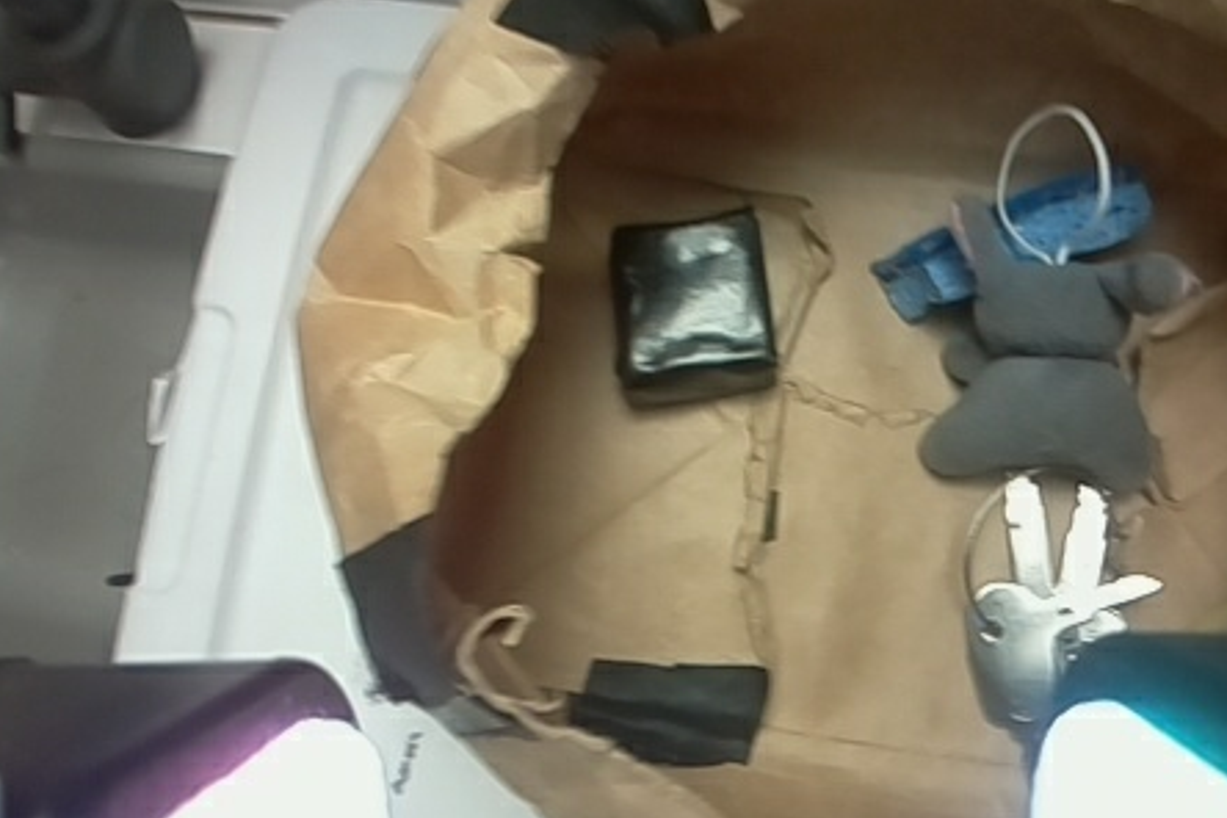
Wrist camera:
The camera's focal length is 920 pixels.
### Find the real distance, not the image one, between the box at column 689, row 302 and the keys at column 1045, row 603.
5.0 inches

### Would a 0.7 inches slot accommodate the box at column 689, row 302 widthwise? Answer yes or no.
no

